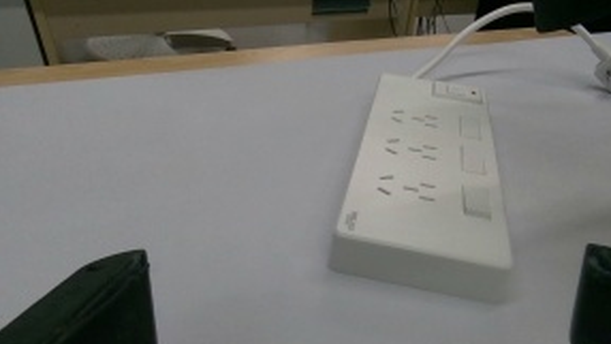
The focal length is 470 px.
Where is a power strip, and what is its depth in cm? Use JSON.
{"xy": [421, 231], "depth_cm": 23.0}
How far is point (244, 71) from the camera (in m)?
0.43
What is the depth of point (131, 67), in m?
0.47
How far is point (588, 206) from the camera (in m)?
0.30
